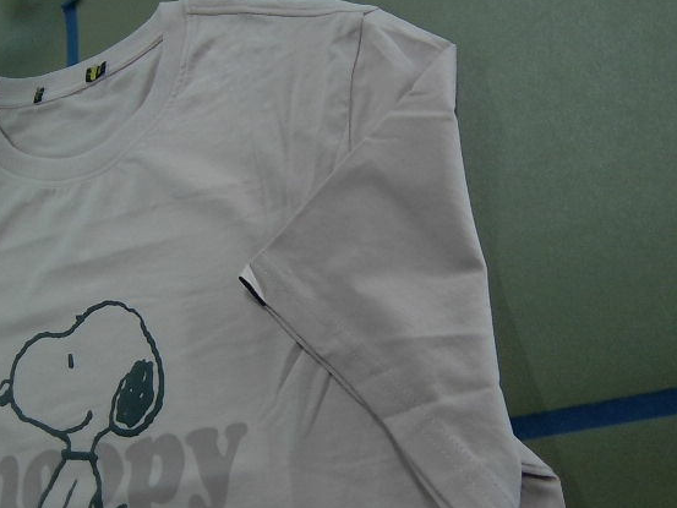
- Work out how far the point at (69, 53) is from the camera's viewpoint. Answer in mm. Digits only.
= 401
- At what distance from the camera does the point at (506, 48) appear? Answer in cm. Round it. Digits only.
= 29
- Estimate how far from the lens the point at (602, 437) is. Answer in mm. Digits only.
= 230
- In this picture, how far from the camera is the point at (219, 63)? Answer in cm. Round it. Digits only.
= 35
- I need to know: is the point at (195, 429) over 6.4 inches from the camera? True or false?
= True.
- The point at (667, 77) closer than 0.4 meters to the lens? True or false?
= True.
